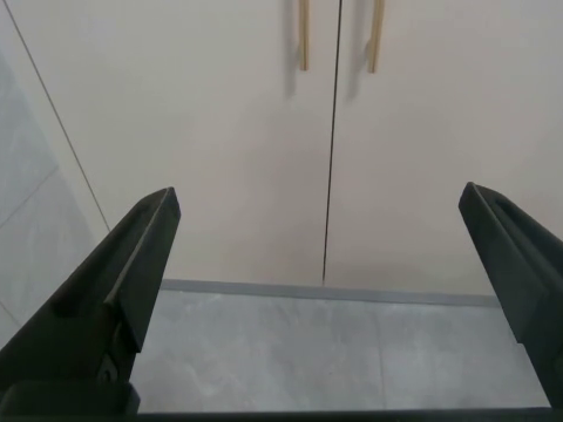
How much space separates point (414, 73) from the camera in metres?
0.443

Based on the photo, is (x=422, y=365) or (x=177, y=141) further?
(x=422, y=365)

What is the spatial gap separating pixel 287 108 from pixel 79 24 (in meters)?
0.261

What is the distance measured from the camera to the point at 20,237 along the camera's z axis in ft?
1.738

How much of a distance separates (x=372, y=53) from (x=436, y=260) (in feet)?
1.288

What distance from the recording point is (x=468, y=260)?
64.4 cm

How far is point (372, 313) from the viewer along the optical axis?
803 millimetres

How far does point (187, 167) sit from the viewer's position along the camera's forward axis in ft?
1.865

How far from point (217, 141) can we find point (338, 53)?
0.200 meters

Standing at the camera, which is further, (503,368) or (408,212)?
(503,368)

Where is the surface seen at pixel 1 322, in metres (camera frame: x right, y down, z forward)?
(-0.370, 0.148, 0.505)

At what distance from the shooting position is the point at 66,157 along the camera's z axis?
1.894ft

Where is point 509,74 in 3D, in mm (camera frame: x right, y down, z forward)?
(263, -158, 430)

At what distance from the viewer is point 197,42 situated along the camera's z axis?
44.6 cm

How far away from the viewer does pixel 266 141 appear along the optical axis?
1.727 feet

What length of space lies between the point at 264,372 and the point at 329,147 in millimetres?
461

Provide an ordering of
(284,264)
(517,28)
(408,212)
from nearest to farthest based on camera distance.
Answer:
(517,28)
(408,212)
(284,264)

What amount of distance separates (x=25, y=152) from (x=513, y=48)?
62.6 centimetres

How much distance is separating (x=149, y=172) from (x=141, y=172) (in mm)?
13

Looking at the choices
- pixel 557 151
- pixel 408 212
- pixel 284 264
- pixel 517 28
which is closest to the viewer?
pixel 517 28

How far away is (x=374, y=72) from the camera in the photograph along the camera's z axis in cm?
42.0

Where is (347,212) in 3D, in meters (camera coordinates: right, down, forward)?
(0.104, 0.003, 0.599)
